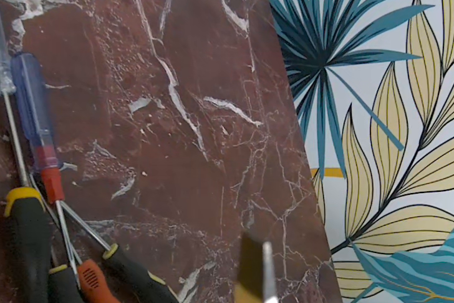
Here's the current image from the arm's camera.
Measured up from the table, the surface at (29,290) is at 1.6 centimeters.
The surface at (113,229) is 0.0 centimeters above the table.
